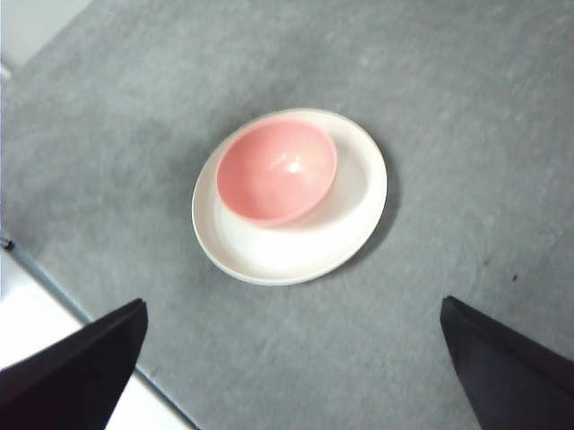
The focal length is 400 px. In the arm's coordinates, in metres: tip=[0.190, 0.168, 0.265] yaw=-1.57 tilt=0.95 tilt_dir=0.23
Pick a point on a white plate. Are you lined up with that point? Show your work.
White plate: pixel (293, 253)
Spot straight below the gripper: (383, 401)
Error right in the image ≈ -0.072 m
Error up in the image ≈ 0.132 m
Image right, in the arm's axes = (cos(yaw), sin(yaw)) = (cos(-1.57), sin(-1.57)) = (0.001, -1.000)
Image up, in the arm's axes = (-sin(yaw), cos(yaw)) = (1.000, 0.001)
Move = error right × image right + error up × image up = -0.072 × (0.001, -1.000) + 0.132 × (1.000, 0.001) = (0.132, 0.072) m
Target = tip + move = (0.190, 0.168) + (0.132, 0.072) = (0.322, 0.240) m
Distance to move = √(0.132² + 0.072²) = 0.150 m
Lined up (within 0.02 m)? 0.150 ≥ 0.02, so no
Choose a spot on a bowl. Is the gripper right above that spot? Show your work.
Bowl: pixel (278, 166)
Spot straight below the gripper: (383, 401)
Error right in the image ≈ -0.085 m
Error up in the image ≈ 0.229 m
Image right, in the arm's axes = (cos(yaw), sin(yaw)) = (cos(-1.57), sin(-1.57)) = (0.001, -1.000)
Image up, in the arm's axes = (-sin(yaw), cos(yaw)) = (1.000, 0.001)
Move = error right × image right + error up × image up = -0.085 × (0.001, -1.000) + 0.229 × (1.000, 0.001) = (0.229, 0.085) m
Target = tip + move = (0.190, 0.168) + (0.229, 0.085) = (0.419, 0.253) m
Distance to move = √(0.229² + 0.085²) = 0.244 m
Lined up (within 0.02 m)? 0.244 ≥ 0.02, so no
